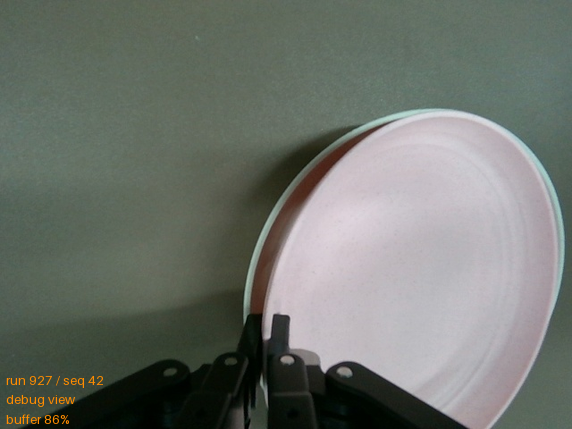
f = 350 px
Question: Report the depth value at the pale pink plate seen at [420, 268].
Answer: around 19.3 cm

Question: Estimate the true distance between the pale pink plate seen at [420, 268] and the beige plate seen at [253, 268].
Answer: around 9.5 cm

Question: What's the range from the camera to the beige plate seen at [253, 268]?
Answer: around 16.6 cm

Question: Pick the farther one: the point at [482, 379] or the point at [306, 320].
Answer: the point at [482, 379]

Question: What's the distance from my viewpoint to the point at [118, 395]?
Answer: around 9.8 cm

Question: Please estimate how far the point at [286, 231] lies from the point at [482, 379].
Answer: around 15.9 cm

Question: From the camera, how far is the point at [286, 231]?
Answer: around 15.1 cm

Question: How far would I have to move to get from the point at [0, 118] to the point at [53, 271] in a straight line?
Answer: around 7.2 cm

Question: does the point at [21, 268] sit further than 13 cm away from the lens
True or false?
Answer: true

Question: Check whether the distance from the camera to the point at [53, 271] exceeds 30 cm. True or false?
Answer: false

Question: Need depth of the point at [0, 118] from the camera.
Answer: around 15.1 cm

